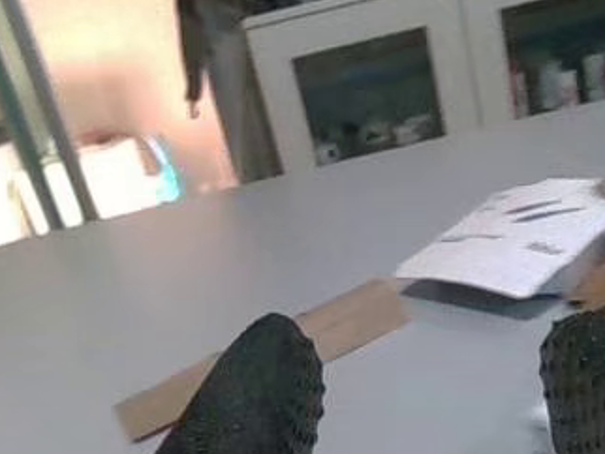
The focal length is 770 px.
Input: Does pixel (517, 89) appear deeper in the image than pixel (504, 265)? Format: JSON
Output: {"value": true}
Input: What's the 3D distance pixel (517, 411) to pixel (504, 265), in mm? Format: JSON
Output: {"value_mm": 116}
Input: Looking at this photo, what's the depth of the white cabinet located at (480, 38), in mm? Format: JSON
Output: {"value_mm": 1208}
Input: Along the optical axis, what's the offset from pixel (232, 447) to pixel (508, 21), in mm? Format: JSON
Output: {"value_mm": 1142}
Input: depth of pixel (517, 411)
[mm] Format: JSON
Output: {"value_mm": 287}
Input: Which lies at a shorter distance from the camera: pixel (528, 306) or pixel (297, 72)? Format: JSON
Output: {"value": "pixel (528, 306)"}
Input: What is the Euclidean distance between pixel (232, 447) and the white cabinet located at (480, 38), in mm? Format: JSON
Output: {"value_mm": 1217}
